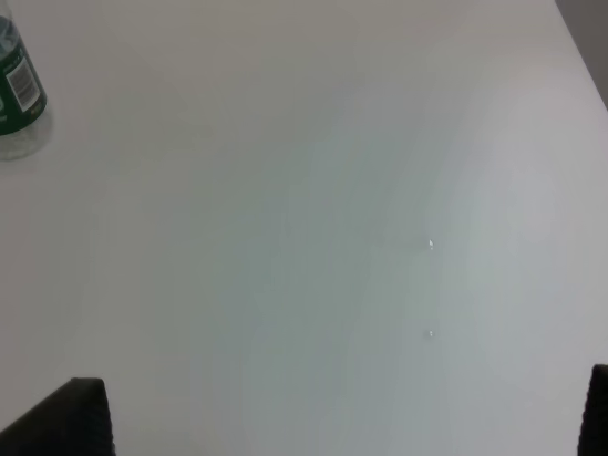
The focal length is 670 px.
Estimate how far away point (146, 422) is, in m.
0.359
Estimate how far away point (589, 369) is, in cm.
38.8
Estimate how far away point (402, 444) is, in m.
0.357
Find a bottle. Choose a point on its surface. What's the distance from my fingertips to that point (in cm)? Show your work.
Where the fingertips would meet: pixel (355, 440), depth ≈ 12.0 cm
Bottle: pixel (13, 111), depth ≈ 43.3 cm
Ahead = object depth − fingertip depth = 43.3 − 12.0 = 31.3 cm
Right of the fingertips ≈ -20.7 cm
Down from the fingertips ≈ -13.2 cm
Total distance = √(ahead² + right² + down²) = √(31.3² + (-20.7)² + (-13.2)²) = 39.8 cm
